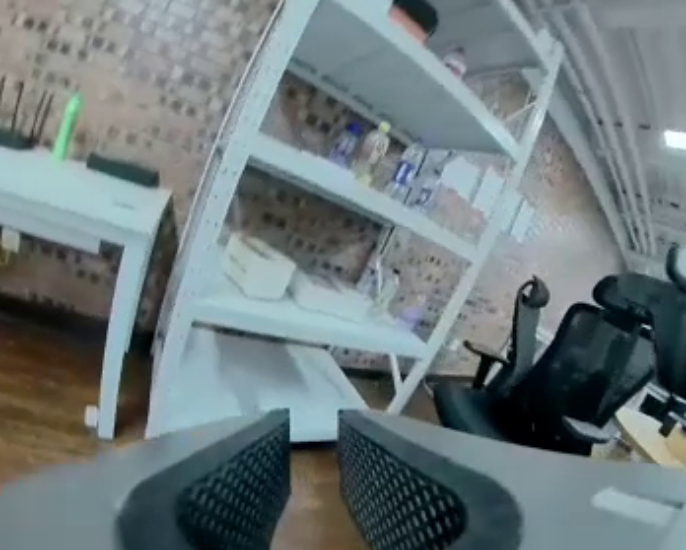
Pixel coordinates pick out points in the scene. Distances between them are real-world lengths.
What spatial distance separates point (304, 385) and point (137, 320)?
2.644 ft

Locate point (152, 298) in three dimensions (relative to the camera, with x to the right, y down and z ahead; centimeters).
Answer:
(-82.6, 10.7, 114.9)

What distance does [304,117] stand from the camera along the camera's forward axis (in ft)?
3.82

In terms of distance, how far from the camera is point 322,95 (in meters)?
1.16

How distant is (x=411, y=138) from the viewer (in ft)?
4.51

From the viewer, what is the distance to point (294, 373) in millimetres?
1307

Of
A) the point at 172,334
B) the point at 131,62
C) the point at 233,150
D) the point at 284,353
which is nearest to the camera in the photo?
the point at 233,150

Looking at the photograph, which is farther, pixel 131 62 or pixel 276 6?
pixel 276 6

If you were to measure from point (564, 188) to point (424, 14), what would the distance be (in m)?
2.47

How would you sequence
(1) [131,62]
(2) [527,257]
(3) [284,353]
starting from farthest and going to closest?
(2) [527,257], (3) [284,353], (1) [131,62]

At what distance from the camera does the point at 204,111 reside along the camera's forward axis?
97.8 centimetres

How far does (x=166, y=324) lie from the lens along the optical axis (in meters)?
1.12

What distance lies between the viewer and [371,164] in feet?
2.64

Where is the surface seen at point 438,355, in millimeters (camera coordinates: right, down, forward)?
(764, 642, 2297)

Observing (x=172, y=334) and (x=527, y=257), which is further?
(x=527, y=257)

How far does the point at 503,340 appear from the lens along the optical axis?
2.75m

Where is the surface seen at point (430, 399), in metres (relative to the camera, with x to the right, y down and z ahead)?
(0.646, 0.904, 2.060)

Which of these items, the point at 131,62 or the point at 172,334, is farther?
the point at 131,62

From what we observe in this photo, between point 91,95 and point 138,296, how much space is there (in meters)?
0.81

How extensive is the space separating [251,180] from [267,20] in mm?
660

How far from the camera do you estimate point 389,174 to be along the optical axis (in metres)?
1.46

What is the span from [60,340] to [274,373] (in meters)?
0.95

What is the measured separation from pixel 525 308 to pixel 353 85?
58.80 inches
